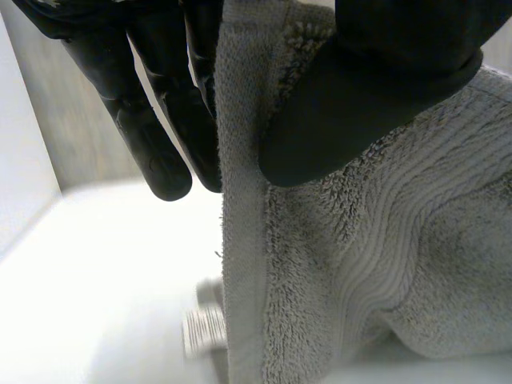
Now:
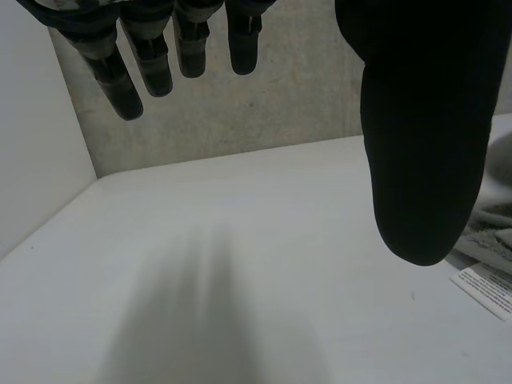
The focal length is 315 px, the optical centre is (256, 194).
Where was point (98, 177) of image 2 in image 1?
[61, 188]
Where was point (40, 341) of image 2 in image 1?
[37, 371]
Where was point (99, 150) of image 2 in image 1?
[64, 165]
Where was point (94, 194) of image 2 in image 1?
[61, 212]
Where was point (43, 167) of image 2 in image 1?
[12, 190]
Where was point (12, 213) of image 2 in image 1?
out of view
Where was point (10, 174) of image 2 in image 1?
out of view
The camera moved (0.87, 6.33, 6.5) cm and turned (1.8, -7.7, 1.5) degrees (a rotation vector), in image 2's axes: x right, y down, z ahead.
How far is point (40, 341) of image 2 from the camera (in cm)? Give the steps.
Match in image 1: (37, 371)
Lens distortion: small
Corrected for the turn = (37, 371) rotated by (-1.8, 7.7, -1.5) degrees = (96, 375)
Parallax in x = 96 - 40 = 56 px
Pixels from centre = 96 - 256 = -160 px
Depth = (focal length * move right - pixels from centre * move ahead) / parallax = (315 * 0.87 - (-160) * 6.5) / 56 = (274.05 - (-1040)) / 56 = 1314.05 / 56 = 23.5 cm
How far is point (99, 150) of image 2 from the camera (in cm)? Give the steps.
Match in image 1: (64, 165)
Lens distortion: small
Corrected for the turn = (64, 165) rotated by (-1.8, 7.7, -1.5) degrees = (118, 181)
Parallax in y = 181 - 150 = 31 px
Pixels from centre = 181 - 194 = -13 px
Depth = (focal length * move down - pixels from centre * move ahead) / parallax = (315 * 6.33 - (-13) * 6.5) / 31 = (1993.95 - (-84.5)) / 31 = 2078.45 / 31 = 67.0 cm
